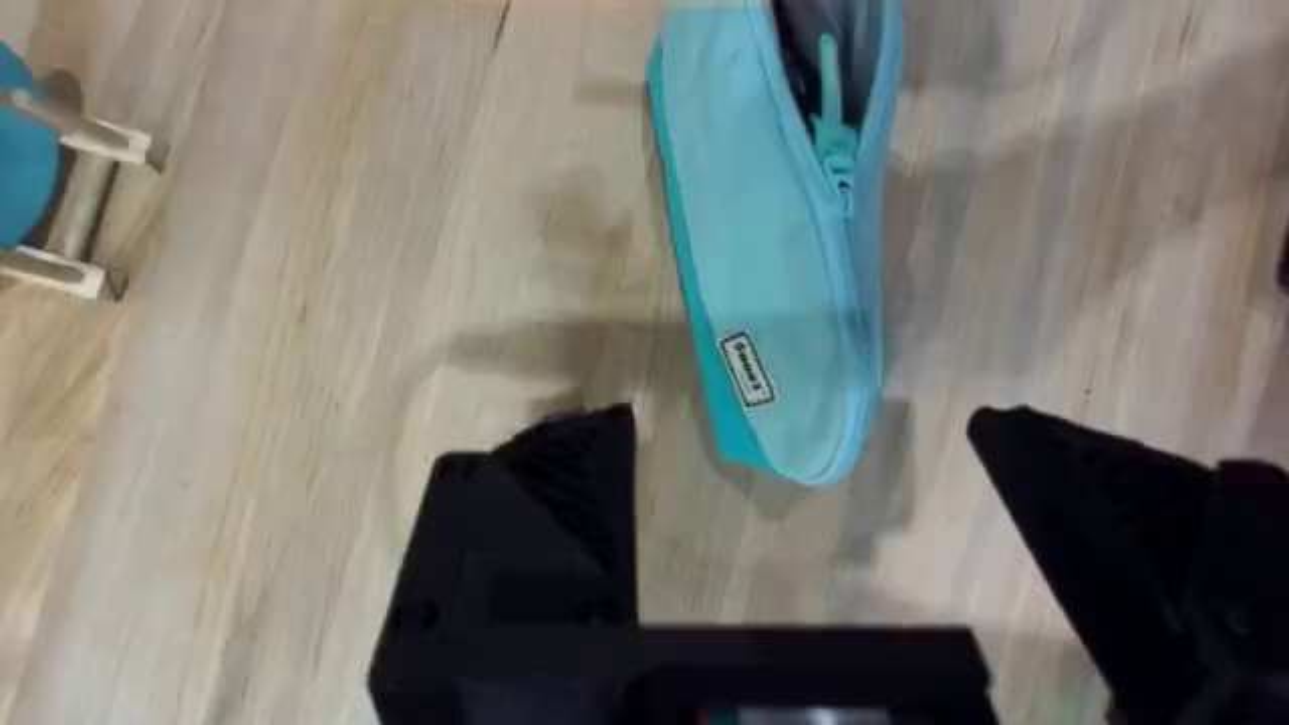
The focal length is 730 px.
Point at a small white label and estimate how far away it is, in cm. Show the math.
Location: (746, 369)
Edge pixels: (733, 335), (761, 404)
Size in pixels = sqrt((761 - 733)**2 + (404 - 335)**2) = 74 px
True size ~ 3.2 cm
Depth = focal length * true size / size in pixels = 730 * 3.2 / 74 = 31.6 cm
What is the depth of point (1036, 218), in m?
0.37
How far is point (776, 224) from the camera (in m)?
0.28
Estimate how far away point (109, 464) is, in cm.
35.9
